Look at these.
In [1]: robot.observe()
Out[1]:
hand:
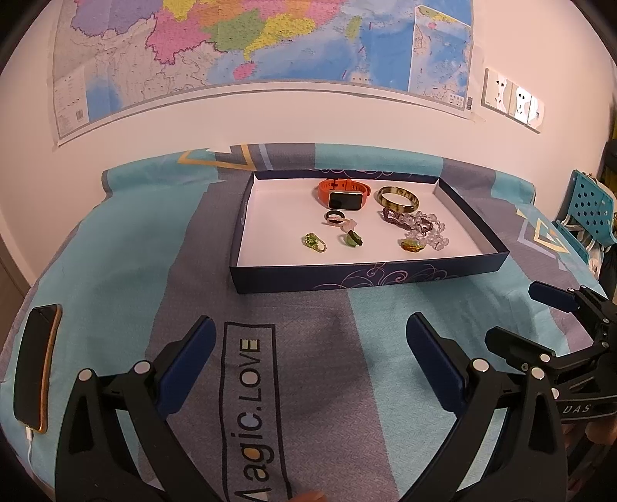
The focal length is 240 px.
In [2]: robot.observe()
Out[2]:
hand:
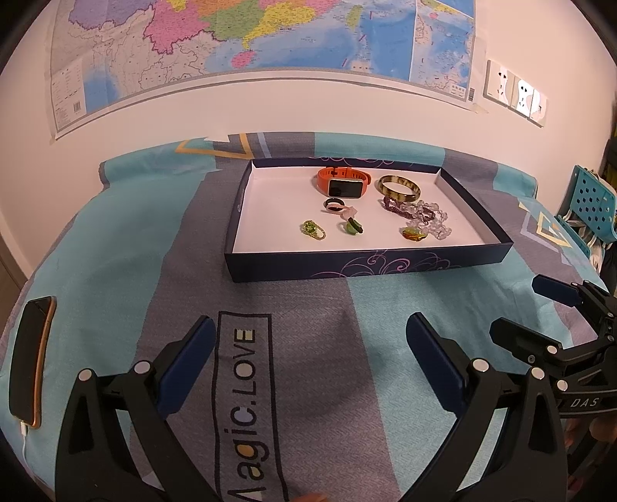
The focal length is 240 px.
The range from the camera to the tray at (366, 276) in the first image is 19.4 cm.
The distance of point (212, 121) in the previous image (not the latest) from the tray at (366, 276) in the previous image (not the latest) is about 35.2 cm.
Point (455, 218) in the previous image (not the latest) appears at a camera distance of 30.3 cm.
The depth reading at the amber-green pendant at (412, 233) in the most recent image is 22.9 cm.
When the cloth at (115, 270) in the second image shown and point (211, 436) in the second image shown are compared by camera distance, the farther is the cloth at (115, 270) in the second image shown.
